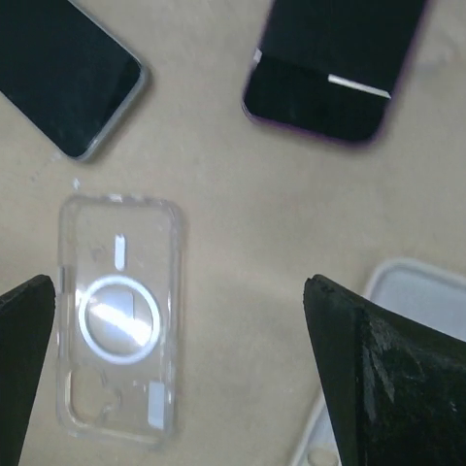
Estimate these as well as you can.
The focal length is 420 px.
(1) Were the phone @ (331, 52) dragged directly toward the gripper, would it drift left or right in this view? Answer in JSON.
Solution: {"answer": "left"}
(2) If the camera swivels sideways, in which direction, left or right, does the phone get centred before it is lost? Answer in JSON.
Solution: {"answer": "right"}
